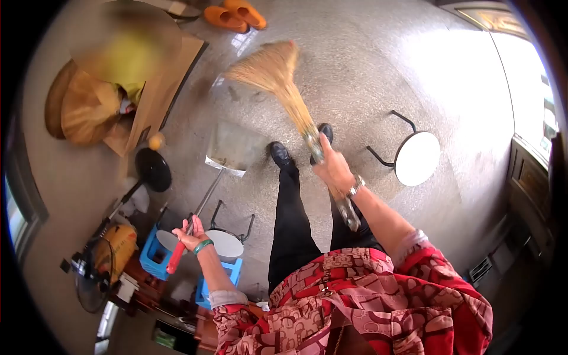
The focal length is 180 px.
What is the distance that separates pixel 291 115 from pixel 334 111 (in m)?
0.467

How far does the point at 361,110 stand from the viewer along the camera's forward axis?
0.840 metres

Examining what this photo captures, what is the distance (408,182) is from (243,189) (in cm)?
95.8

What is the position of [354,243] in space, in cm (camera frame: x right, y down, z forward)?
(20.0, 19.1, 47.4)

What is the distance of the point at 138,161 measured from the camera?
41.32 inches

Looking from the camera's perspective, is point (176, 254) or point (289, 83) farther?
point (289, 83)

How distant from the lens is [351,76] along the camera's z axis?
0.748m

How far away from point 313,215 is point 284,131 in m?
0.626

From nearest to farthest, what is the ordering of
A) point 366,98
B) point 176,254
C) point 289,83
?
point 176,254 < point 289,83 < point 366,98

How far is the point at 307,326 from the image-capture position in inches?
6.04

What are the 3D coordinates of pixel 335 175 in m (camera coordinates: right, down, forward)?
(0.109, -0.003, 0.387)

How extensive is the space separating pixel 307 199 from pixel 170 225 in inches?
46.91

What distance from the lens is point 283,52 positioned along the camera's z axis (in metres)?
0.565

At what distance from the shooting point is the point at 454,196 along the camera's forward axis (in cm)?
111.3

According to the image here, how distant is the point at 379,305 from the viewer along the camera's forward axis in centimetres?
14.6

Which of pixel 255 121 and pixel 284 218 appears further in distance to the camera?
pixel 255 121

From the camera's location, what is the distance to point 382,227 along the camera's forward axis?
314mm

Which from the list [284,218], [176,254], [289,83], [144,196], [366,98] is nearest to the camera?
[176,254]

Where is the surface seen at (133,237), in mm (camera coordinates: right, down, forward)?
(-1354, 537, 1134)

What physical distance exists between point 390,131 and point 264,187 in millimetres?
829

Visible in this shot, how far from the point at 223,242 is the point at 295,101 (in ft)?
2.963

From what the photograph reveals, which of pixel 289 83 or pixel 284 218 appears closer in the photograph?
pixel 289 83

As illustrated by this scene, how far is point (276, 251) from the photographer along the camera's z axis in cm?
53.9
